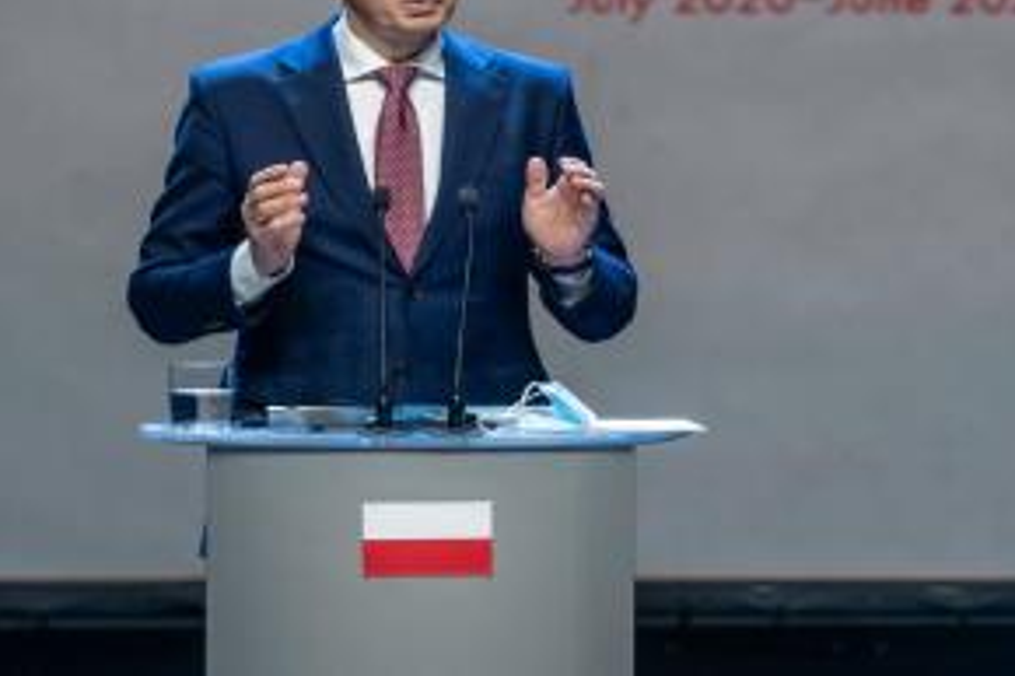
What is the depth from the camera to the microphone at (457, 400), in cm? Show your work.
Edge pixels: (465, 187), (460, 429)
Physical size parallel to the image plane ≈ 32.6 cm
Size in pixels = √((465 − 460)² + (429 − 187)²) = 242 px
Focal length ≈ 6980 px
Distance from the camera = focal length × physical size / size in pixels = 6980 × 32.6 / 242 = 940.3 cm
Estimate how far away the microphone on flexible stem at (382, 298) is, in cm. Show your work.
Edge pixels: (382, 185), (382, 429)
Physical size parallel to the image plane ≈ 31.9 cm
Size in pixels = 429 − 185 = 244 px
Distance from the camera = focal length × physical size / size in pixels = 6980 × 31.9 / 244 = 912.5 cm
